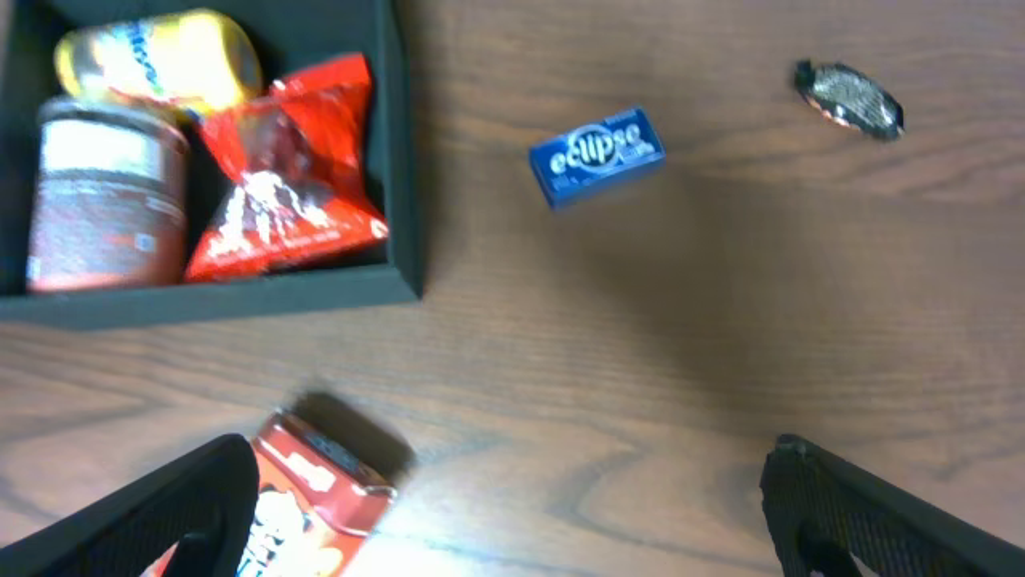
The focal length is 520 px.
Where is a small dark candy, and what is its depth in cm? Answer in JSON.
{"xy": [852, 101], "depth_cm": 33.7}
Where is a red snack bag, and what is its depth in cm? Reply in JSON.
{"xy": [297, 215], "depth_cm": 26.2}
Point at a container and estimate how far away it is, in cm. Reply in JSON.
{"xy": [108, 217], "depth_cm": 25.2}
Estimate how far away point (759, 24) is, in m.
0.373
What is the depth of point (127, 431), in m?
0.294
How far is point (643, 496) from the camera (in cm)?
29.5
